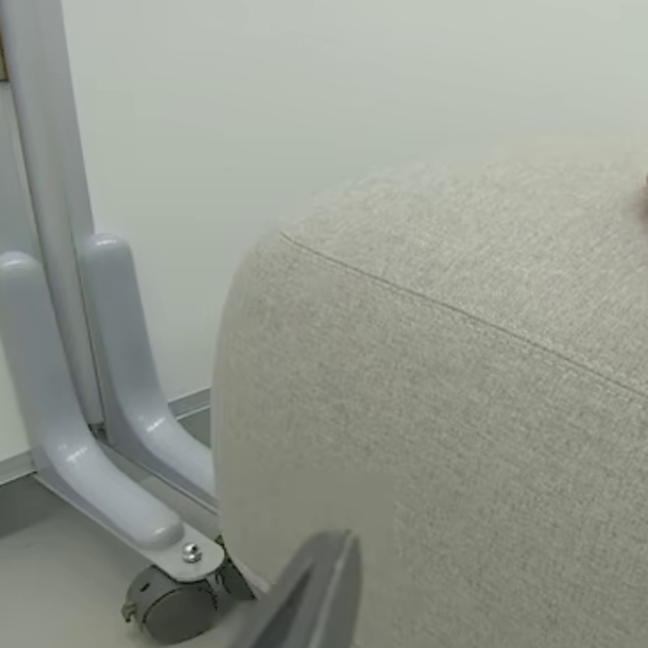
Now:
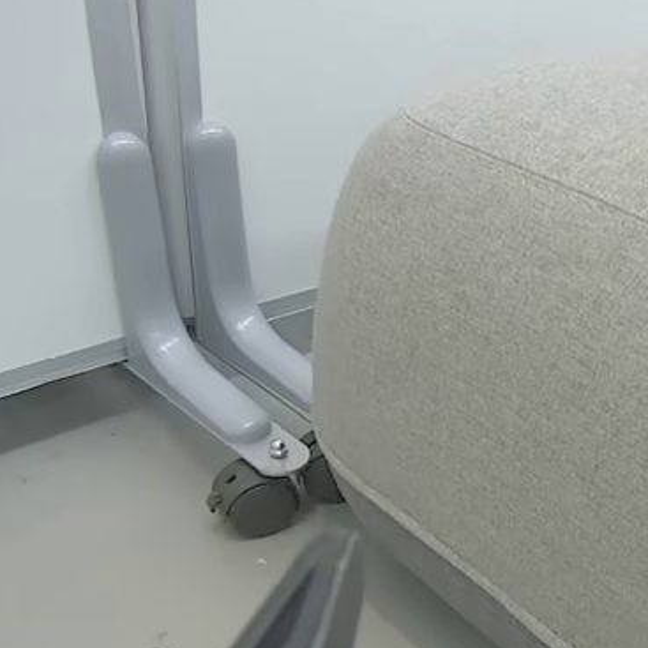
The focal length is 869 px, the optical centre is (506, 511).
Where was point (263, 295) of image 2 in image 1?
[172, 394]
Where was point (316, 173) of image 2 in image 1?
[218, 271]
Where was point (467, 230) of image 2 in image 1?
[340, 345]
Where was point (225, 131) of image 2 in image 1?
[119, 241]
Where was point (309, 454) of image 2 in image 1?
[223, 556]
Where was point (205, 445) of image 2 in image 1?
[118, 553]
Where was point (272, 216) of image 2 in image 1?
[176, 316]
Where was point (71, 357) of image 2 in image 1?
out of view
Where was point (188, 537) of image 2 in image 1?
out of view
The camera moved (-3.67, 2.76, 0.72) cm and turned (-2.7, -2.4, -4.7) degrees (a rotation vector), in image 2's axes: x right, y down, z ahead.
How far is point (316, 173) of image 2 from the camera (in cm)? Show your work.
Same point in image 1: (218, 271)
Lens distortion: small
Corrected for the turn = (218, 271) rotated by (2.7, 2.4, 4.7) degrees = (276, 208)
Disparity in x = 276 - 316 = -40 px
Pixels from centre = 276 - 506 = -230 px
Depth = (focal length * move right - pixels from centre * move ahead) / disparity = (869 * (-3.67) - (-230) * 0.72) / (-40) = (-3189.23 - (-165.6)) / (-40) = -3023.63 / (-40) = 75.6 cm
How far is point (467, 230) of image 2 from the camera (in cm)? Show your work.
Same point in image 1: (340, 345)
Lens distortion: small
Corrected for the turn = (340, 345) rotated by (2.7, 2.4, 4.7) degrees = (392, 292)
Disparity in x = 392 - 467 = -75 px
Pixels from centre = 392 - 506 = -114 px
Depth = (focal length * move right - pixels from centre * move ahead) / disparity = (869 * (-3.67) - (-114) * 0.72) / (-75) = (-3189.23 - (-82.08)) / (-75) = -3107.15 / (-75) = 41.4 cm
